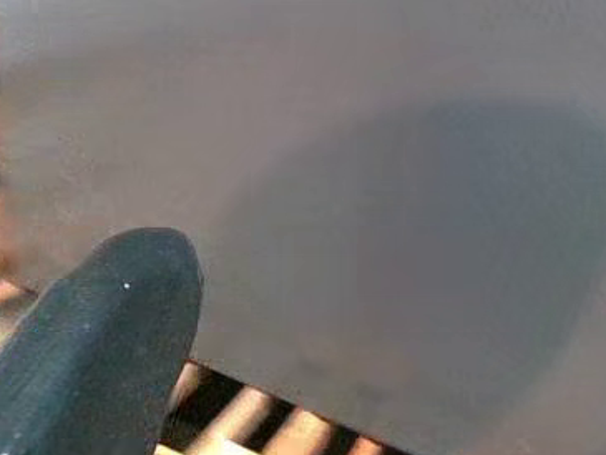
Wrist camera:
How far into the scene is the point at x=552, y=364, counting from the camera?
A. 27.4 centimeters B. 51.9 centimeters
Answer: A
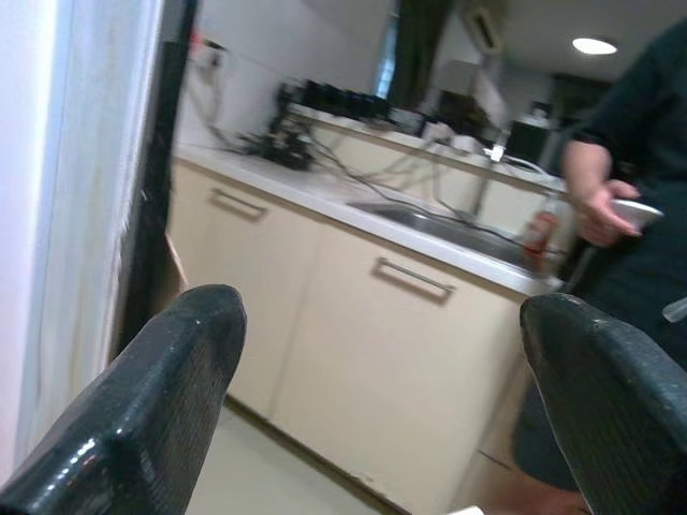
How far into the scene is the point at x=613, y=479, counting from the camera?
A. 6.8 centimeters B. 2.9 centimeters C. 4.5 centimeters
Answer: A
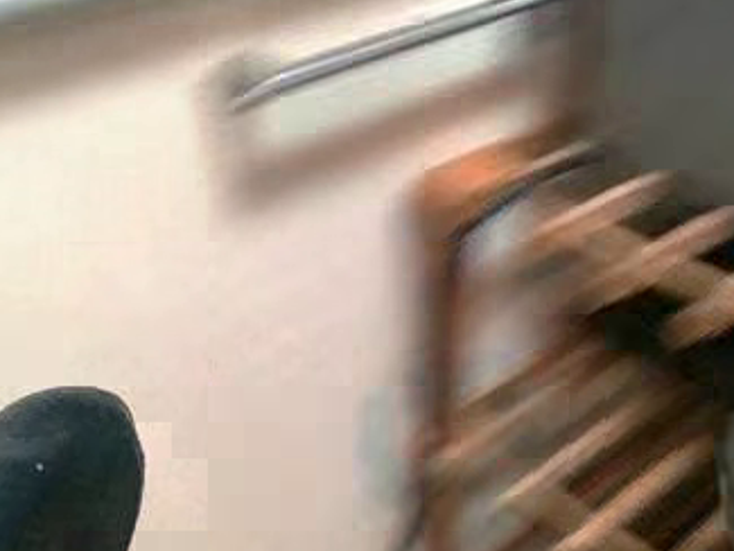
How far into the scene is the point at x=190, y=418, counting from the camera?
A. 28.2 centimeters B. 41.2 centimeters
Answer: B
